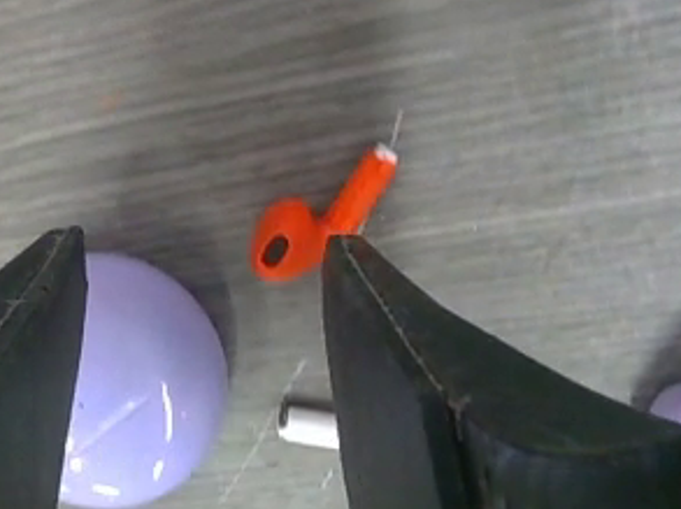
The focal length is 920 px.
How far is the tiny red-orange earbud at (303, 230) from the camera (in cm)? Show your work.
True size ~ 3.0 cm
Edges: (251, 260), (392, 180)
Size in the image = sqrt((392 - 251)**2 + (260 - 180)**2) = 162 px
Distance from the camera = focal length * true size / size in the image = 920 * 3.0 / 162 = 17.0 cm
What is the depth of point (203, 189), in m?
0.176
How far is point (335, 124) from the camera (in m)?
0.169
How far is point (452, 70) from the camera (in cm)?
16.4
